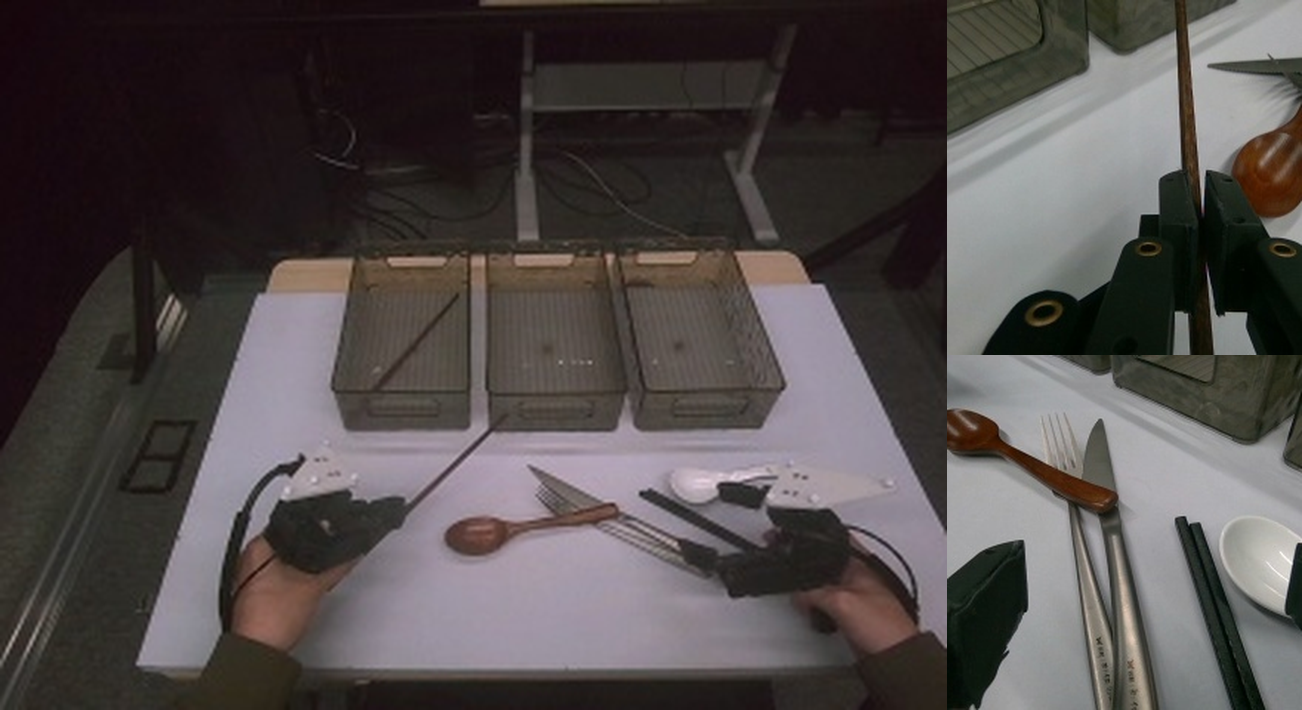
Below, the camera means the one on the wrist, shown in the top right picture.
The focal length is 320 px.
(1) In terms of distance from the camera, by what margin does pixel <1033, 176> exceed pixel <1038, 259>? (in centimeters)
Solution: 2.5
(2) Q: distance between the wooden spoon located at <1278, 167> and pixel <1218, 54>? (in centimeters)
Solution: 12.4
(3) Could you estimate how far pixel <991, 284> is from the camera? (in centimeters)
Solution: 14.7
